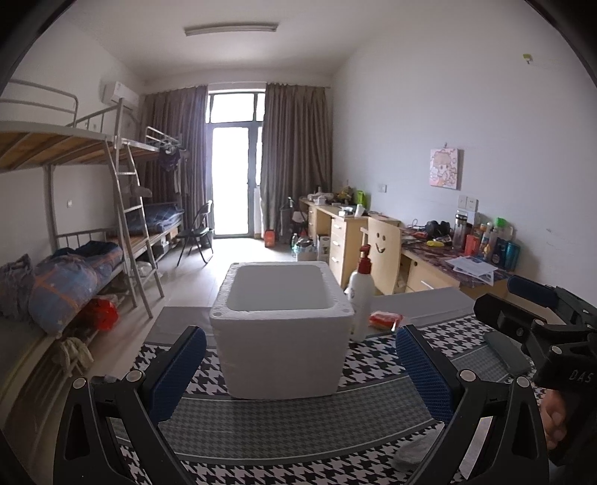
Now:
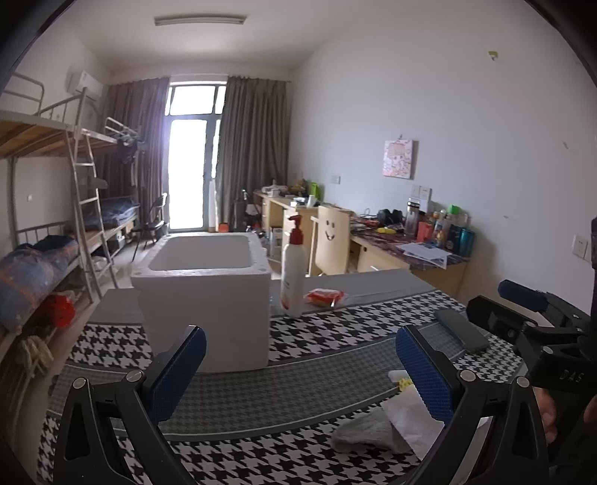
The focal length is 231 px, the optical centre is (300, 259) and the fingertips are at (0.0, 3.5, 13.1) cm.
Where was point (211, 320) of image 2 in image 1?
[289, 354]
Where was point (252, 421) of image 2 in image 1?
[323, 444]
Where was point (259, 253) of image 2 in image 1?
[337, 289]
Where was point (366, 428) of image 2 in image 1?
[422, 449]
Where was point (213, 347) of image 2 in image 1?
[287, 376]
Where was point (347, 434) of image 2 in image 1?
[407, 455]
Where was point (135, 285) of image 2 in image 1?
[214, 325]
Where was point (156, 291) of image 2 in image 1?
[236, 331]
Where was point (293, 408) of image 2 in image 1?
[359, 432]
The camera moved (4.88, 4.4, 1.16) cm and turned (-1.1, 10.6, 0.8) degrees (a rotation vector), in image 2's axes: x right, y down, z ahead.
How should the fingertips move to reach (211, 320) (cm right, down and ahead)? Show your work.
In image 1: (289, 354)
Lens distortion: too large to triangulate
Estimated depth ≈ 25.7 cm
Right of the camera ≈ -10.7 cm
Down from the camera ≈ 7.3 cm
Offset = (right, down, depth) - fingertips = (-10.7, 7.3, 25.7) - (0.0, 3.5, 13.1) = (-10.7, 3.8, 12.6) cm
If I closed now, would that point be between the fingertips? no
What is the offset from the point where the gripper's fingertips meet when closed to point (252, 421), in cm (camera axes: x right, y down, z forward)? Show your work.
In image 1: (323, 444)
Lens distortion: too large to triangulate
Estimated depth ≈ 22.8 cm
Right of the camera ≈ -5.8 cm
Down from the camera ≈ 19.8 cm
Offset = (right, down, depth) - fingertips = (-5.8, 19.8, 22.8) - (0.0, 3.5, 13.1) = (-5.8, 16.3, 9.7) cm
If I closed now, would that point be between the fingertips? no
